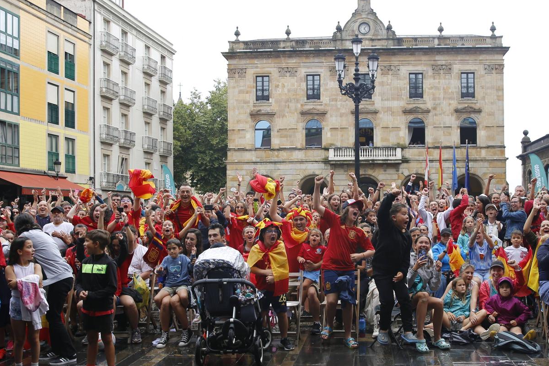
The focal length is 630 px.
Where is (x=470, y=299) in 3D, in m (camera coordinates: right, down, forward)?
(2.78, 1.65, 8.67)

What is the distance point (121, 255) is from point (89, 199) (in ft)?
13.4

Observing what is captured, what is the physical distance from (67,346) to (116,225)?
1825 millimetres

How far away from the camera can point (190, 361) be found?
7343 mm

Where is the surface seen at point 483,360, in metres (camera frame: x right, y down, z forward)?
(2.40, 2.03, 6.97)

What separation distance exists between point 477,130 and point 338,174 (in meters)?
9.55

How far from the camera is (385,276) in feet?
24.4

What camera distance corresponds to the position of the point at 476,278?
28.5 feet

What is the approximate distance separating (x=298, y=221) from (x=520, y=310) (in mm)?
3211

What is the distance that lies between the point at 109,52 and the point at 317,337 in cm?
3171

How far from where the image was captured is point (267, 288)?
313 inches

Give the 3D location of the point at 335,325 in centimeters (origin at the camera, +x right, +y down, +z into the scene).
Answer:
(91, 212, 931)

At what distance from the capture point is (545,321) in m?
7.65

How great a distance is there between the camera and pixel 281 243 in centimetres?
801

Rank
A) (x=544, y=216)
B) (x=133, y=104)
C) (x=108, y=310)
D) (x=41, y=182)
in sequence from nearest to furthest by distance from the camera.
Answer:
(x=108, y=310) → (x=544, y=216) → (x=41, y=182) → (x=133, y=104)

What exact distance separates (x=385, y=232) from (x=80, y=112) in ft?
97.9

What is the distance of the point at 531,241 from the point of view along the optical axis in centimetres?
833

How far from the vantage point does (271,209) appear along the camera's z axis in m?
8.22

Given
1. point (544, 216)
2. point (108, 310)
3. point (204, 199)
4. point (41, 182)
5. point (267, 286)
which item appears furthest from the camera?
point (41, 182)

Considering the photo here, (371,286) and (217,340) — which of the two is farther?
(371,286)

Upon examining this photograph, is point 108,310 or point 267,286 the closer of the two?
point 108,310

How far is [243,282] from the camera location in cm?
680

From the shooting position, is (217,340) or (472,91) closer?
(217,340)
